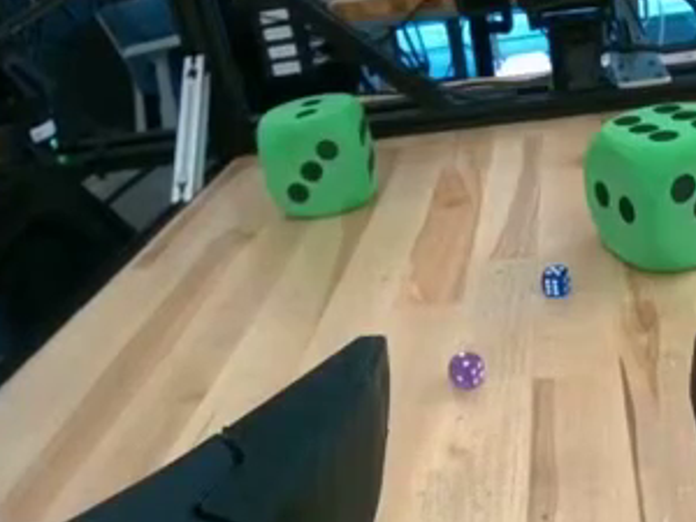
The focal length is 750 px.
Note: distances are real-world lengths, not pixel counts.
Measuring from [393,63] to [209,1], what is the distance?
0.611 ft

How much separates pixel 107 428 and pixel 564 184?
0.356 m

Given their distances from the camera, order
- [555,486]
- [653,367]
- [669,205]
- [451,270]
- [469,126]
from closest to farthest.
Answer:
[555,486]
[653,367]
[669,205]
[451,270]
[469,126]

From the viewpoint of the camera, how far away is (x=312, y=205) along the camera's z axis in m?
0.612

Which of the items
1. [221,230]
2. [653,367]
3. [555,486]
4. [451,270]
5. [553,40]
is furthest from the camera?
[553,40]

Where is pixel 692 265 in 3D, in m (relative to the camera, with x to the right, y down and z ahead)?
(0.200, 0.003, 0.414)

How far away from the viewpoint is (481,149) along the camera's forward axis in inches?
26.83

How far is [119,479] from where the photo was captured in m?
0.386

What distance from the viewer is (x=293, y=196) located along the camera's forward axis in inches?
24.10

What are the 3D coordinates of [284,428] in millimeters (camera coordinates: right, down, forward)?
(-6, 17, 78)

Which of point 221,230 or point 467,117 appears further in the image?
point 467,117

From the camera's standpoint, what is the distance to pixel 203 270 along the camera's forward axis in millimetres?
581

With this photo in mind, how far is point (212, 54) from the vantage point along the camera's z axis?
0.777 m

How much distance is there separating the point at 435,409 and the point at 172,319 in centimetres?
21.9

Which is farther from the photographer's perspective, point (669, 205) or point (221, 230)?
point (221, 230)

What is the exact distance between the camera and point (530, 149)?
654mm

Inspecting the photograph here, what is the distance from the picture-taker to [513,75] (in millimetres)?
790

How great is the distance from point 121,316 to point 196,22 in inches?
13.52

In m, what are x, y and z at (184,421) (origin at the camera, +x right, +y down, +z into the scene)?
(-0.082, 0.083, 0.415)

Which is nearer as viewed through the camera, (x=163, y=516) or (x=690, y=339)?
(x=163, y=516)

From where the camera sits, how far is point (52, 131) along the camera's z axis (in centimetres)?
92.5

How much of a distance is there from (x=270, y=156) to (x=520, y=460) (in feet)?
1.149

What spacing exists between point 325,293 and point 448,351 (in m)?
0.120
